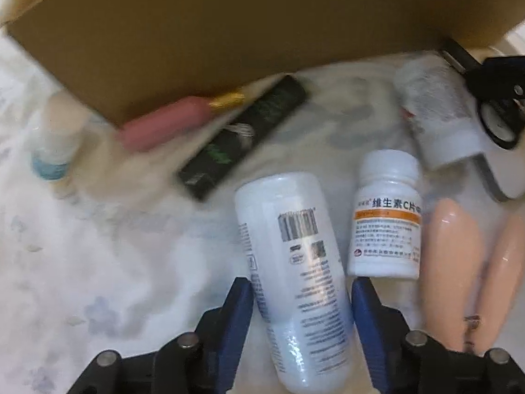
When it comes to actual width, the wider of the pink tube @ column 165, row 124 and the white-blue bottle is the white-blue bottle.
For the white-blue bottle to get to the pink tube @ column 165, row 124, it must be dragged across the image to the left.
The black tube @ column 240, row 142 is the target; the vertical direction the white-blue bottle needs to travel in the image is up.
